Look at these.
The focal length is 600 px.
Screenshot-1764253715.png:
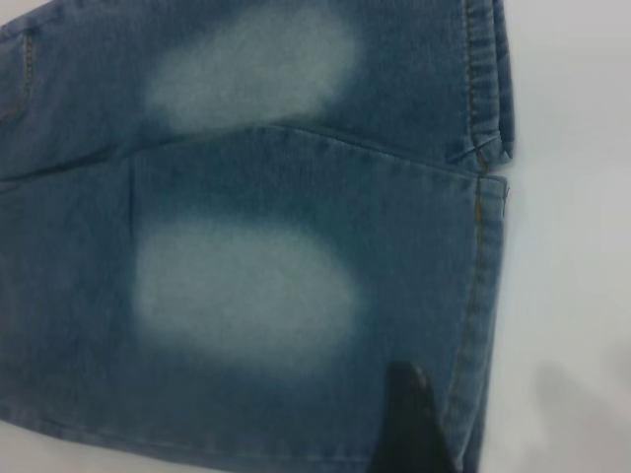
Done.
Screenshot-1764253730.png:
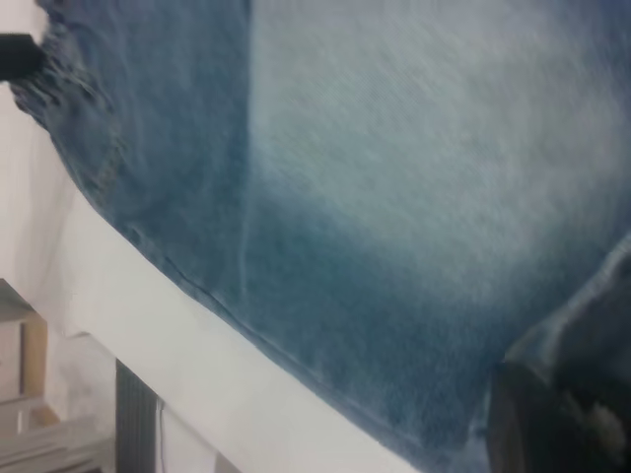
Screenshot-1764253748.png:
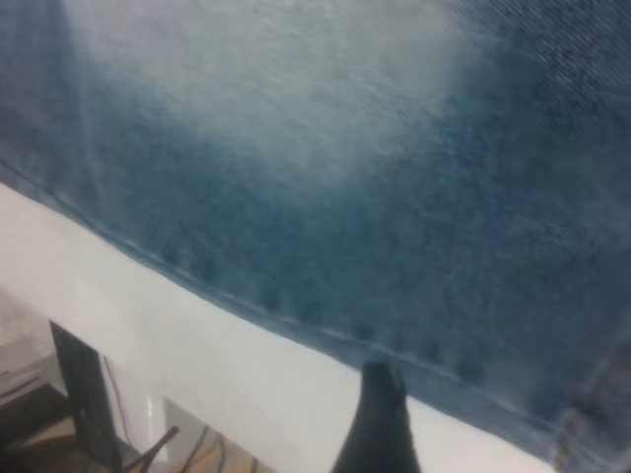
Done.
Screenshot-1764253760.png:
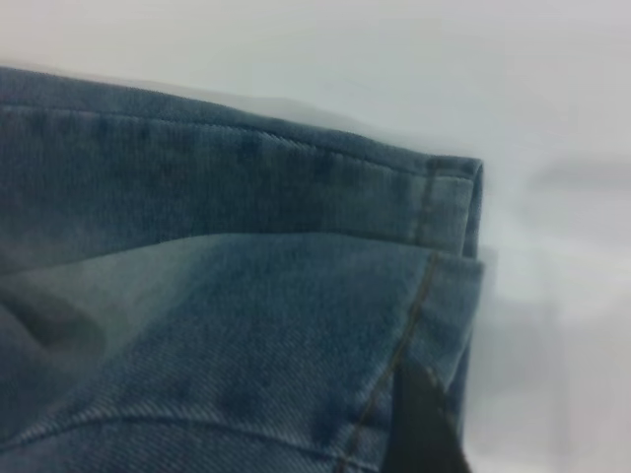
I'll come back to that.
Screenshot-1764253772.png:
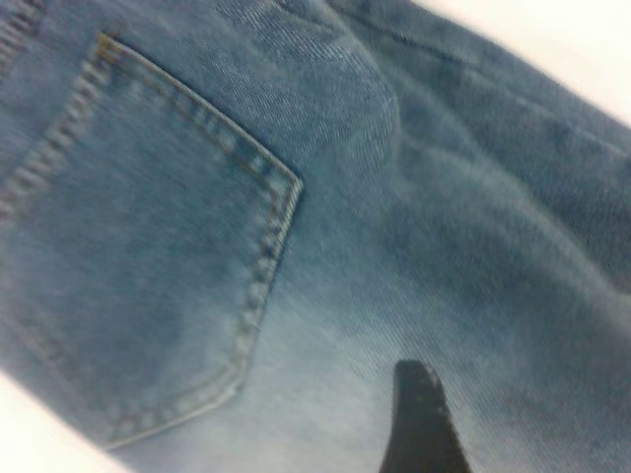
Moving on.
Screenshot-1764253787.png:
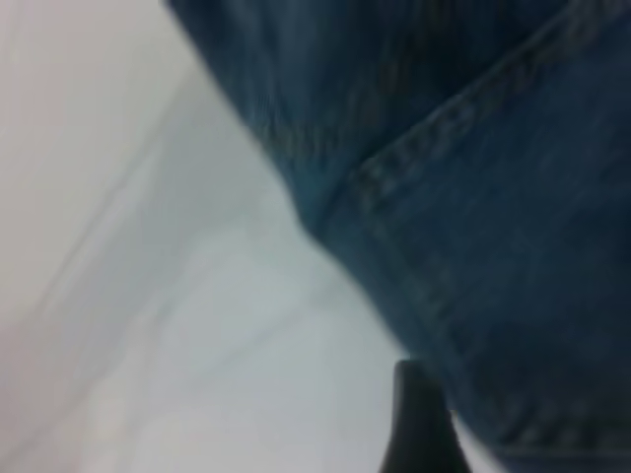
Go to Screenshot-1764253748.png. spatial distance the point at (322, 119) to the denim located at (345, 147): 1.1 cm
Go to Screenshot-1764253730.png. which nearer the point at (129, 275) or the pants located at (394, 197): the pants located at (394, 197)
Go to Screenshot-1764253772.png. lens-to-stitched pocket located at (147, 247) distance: 27.8 cm
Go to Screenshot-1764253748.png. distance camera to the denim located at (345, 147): 17.9 cm
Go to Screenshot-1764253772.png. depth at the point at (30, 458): 28.6 cm
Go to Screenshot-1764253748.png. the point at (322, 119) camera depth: 18.2 cm
